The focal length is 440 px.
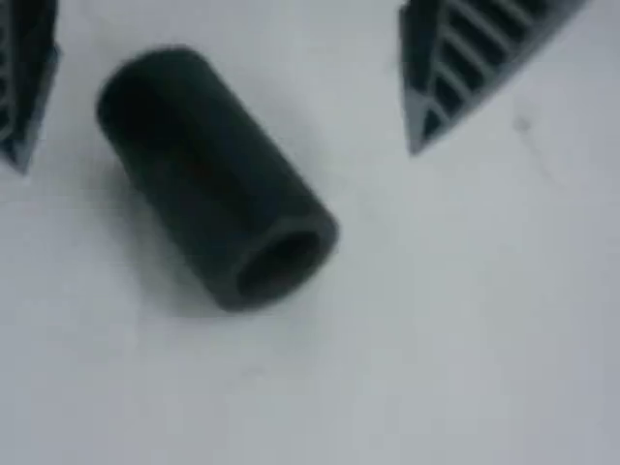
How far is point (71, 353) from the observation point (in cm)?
19.9

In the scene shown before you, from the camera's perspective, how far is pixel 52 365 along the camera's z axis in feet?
0.66

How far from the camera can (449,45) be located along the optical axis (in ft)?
0.24

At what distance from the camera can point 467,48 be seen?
0.237 feet

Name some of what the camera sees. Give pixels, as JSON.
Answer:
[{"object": "black sleeve", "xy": [218, 223]}]

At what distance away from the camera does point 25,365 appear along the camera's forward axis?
197mm
